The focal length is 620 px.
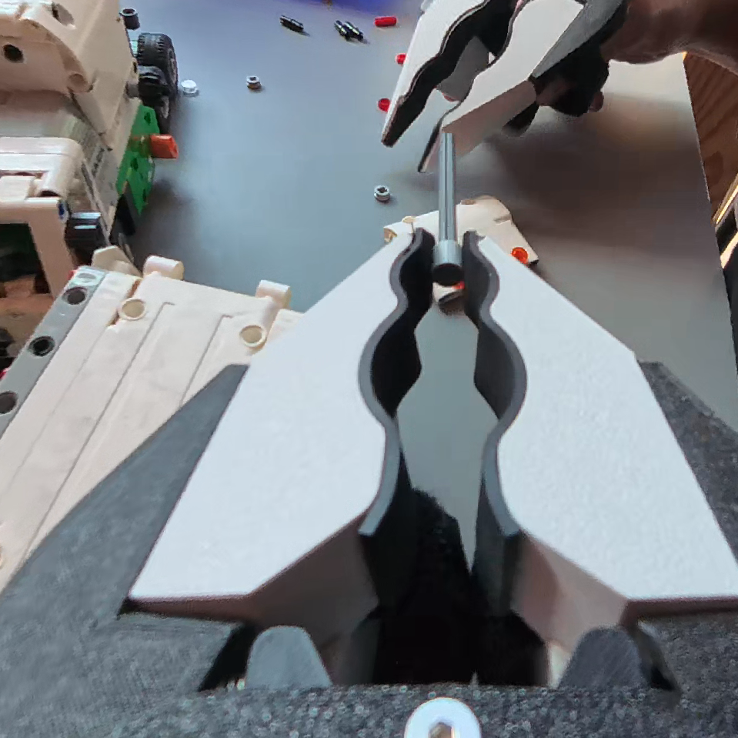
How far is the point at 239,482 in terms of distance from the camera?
0.267 ft

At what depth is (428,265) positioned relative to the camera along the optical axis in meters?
0.132

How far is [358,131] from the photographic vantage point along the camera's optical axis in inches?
13.04

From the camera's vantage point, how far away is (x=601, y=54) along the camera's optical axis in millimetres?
297

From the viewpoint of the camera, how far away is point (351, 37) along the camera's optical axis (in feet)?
1.269

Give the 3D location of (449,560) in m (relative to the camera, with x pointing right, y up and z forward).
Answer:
(0.026, -0.056, 0.191)

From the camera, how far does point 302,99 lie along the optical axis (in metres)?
0.345

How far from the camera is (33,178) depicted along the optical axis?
0.186 m

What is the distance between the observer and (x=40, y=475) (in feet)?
0.502

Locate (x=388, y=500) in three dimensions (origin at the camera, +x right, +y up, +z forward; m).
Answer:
(0.003, -0.015, 0.077)

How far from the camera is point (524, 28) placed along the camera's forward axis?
263 millimetres
